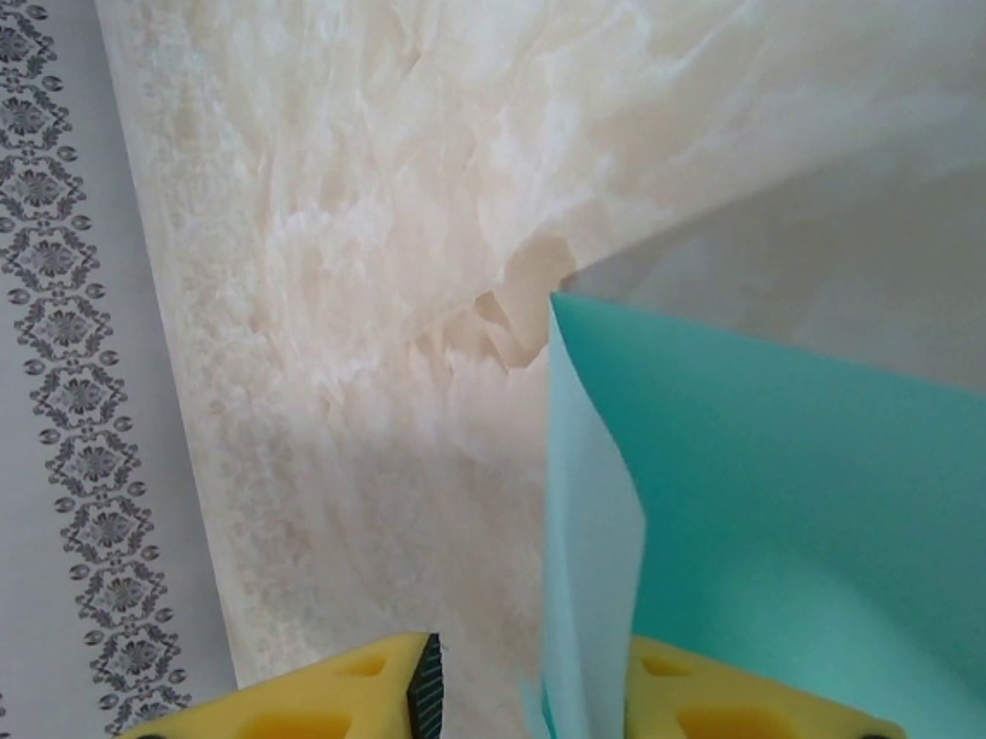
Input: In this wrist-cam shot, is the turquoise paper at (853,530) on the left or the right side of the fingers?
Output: right
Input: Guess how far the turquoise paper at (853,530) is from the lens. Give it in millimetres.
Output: approximately 101 mm
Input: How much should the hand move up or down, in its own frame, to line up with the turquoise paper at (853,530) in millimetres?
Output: up by 12 mm
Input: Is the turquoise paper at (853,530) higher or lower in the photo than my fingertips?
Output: higher
